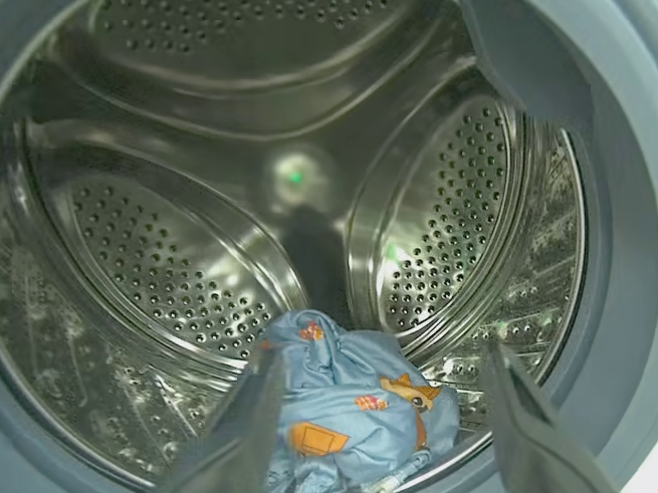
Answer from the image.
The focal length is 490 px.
**Question:** What is the depth value of the steel drum located at (157, 226)?
1. 29.6 inches
2. 18.0 inches
3. 48.8 inches
4. 10.9 inches
**Answer:** 2

**Question:** The clothes located at (353, 416) is how far from the camera?
1. 11.6 inches
2. 4.2 inches
3. 7.0 inches
**Answer:** 1

**Question:** How far off is the spot at pixel (134, 44) from whoever took this picture?
1. 7.8 inches
2. 15.4 inches
**Answer:** 2

**Question:** The steel drum located at (157, 226) from the clothes located at (353, 416), distance?
1. 10.2 inches
2. 5.4 inches
3. 2.9 inches
**Answer:** 1

**Question:** delta depth the spot at pixel (395, 274) vs the spot at pixel (443, 442)?
1. 5.2 inches
2. 3.2 inches
3. 8.3 inches
4. 13.2 inches
**Answer:** 3

